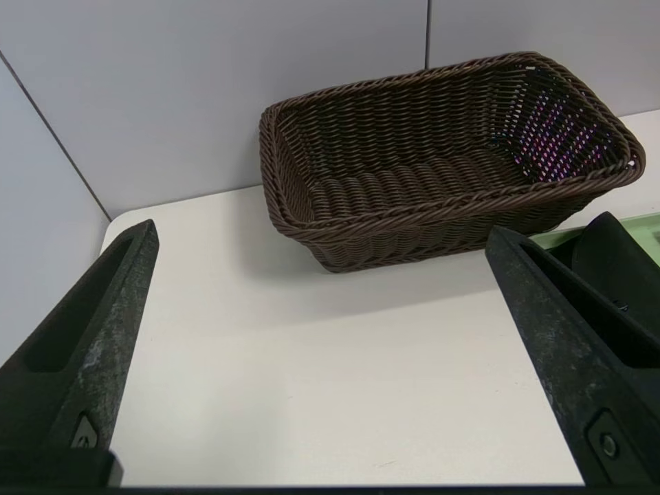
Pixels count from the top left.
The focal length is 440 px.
- Which has more distance from the camera: the pouch near (610, 255) or the surface at (207, 139)?
(1) the surface at (207, 139)
(2) the pouch near (610, 255)
- (1)
- 30 centimeters — is the surface at (394, 385) closer than that to the camera?
(1) No
(2) Yes
- (1)
- In terms of depth, which comes first from the camera: the surface at (27, 173) or the surface at (512, 437)?
(1) the surface at (512, 437)
(2) the surface at (27, 173)
- (1)
- Give me the depth of the dark basket near (446, 205).
(1) 64.4 centimeters
(2) 118.8 centimeters
(3) 35.0 centimeters
(4) 219.0 centimeters
- (3)
